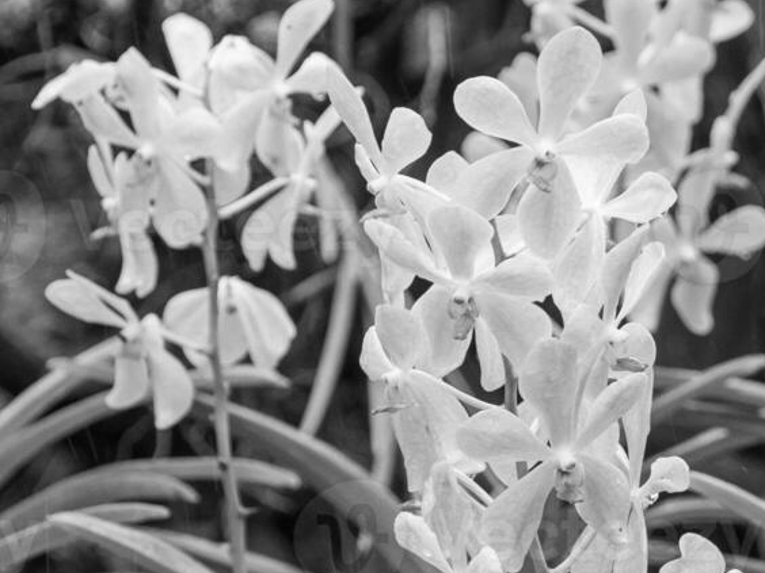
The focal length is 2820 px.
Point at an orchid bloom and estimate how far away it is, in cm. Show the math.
Pixel: (554, 449)
Endpoints: (507, 568), (586, 356)
Span in the image = √((586 − 507)² + (568 − 356)²) = 226 px
Physical span ≈ 5.9 cm
Distance = focal length × physical span / span in the image = 2820 × 5.9 / 226 = 73.6 cm
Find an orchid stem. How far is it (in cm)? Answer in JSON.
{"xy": [228, 476], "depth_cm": 94.4}
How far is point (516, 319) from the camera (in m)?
0.751
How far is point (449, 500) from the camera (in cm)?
75.6
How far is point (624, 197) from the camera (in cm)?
78.2
